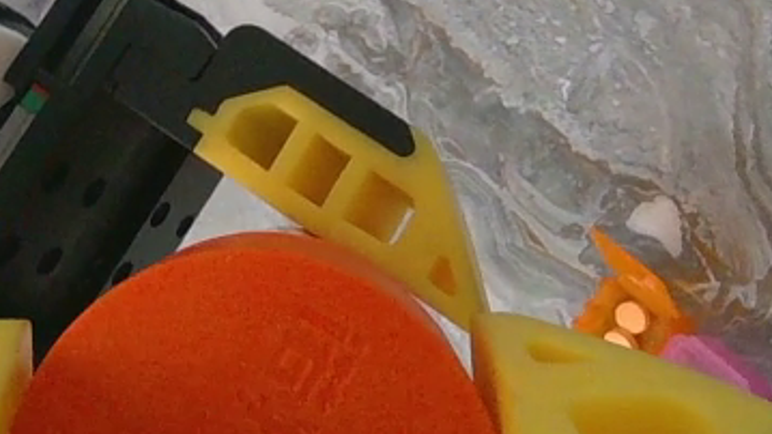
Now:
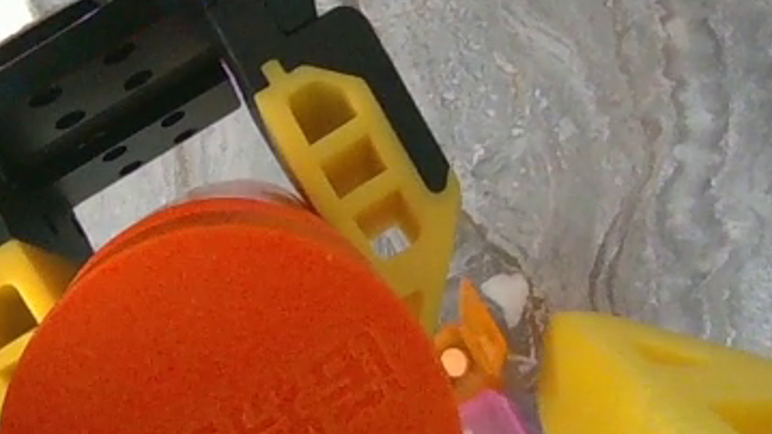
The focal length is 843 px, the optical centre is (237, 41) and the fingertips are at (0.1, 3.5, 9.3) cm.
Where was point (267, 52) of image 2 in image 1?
[186, 105]
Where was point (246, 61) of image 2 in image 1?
[171, 123]
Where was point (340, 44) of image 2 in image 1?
[250, 63]
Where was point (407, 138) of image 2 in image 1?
[355, 118]
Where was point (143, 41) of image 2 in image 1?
[74, 154]
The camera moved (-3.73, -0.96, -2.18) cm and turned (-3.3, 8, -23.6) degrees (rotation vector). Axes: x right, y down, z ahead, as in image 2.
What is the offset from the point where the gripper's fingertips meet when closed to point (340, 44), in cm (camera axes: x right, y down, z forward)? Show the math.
Same point in image 1: (250, 63)
Lens distortion: small
With the camera's turn undone = (250, 63) rotated by (3.3, -8, 23.6) degrees = (135, -5)
Disparity in x = 135 − 340 = -205 px
Pixels from centre = 135 − 237 = -102 px
Depth = (focal length × move right − pixels from centre × move ahead) / disparity = (843 × (-3.73) − (-102) × (-2.18)) / (-205) = (-3144.39 − 222.36) / (-205) = -3366.75 / (-205) = 16.4 cm
Right of the camera = (x − centre x) × depth / focal length = (340 − 237) × 16.4 / 843 = 2.0 cm
Down from the camera = (y − centre y) × depth / focal length = (44 − 41) × 16.4 / 843 = 0.1 cm
From the fingertips = (right, down, depth) − fingertips = (2.0, 0.1, 16.4) − (0.1, 3.5, 9.3) = (1.9, -3.4, 7.1) cm
If I closed now, would that point be between the fingertips? no
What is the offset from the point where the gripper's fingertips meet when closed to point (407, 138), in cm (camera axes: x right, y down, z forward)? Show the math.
Same point in image 1: (355, 118)
Lens distortion: small
With the camera's turn undone = (355, 118) rotated by (3.3, -8, 23.6) degrees = (209, 87)
Disparity in x = 209 − 407 = -198 px
Pixels from centre = 209 − 237 = -28 px
Depth = (focal length × move right − pixels from centre × move ahead) / disparity = (843 × (-3.73) − (-28) × (-2.18)) / (-198) = (-3144.39 − 61.04) / (-198) = -3205.43 / (-198) = 16.2 cm
Right of the camera = (x − centre x) × depth / focal length = (407 − 237) × 16.2 / 843 = 3.3 cm
Down from the camera = (y − centre y) × depth / focal length = (138 − 41) × 16.2 / 843 = 1.9 cm
From the fingertips = (right, down, depth) − fingertips = (3.3, 1.9, 16.2) − (0.1, 3.5, 9.3) = (3.2, -1.6, 6.9) cm
If I closed now, would that point be between the fingertips? no
